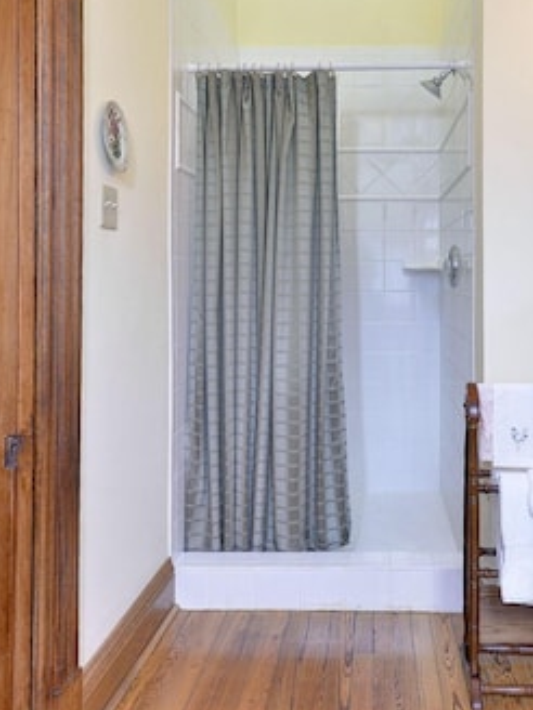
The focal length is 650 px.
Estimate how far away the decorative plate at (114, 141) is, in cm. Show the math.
Opposite edges: (114, 100), (114, 172)
Physical size ≈ 19.0 cm
Size in the image = 172 - 100 = 72 px
Distance from the camera = focal length * physical size / size in the image = 650 * 19.0 / 72 = 171.5 cm
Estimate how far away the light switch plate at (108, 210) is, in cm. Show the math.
Opposite edges: (110, 185), (109, 230)
Physical size ≈ 12.1 cm
Size in the image = sqrt((110 - 109)^2 + (230 - 185)^2) = 45 px
Distance from the camera = focal length * physical size / size in the image = 650 * 12.1 / 45 = 174.8 cm
